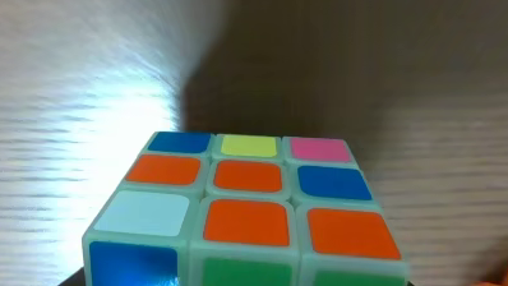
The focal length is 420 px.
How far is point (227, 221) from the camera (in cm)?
7.4
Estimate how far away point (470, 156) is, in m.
0.137
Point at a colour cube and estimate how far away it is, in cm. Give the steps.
Pixel: (239, 247)
Endpoints: (83, 252), (398, 252)
Apparent size = 398 - 83 = 315 px
Real size ~ 5.3 cm
Depth = focal length * real size / apparent size = 420 * 5.3 / 315 = 7.1 cm
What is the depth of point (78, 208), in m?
0.151
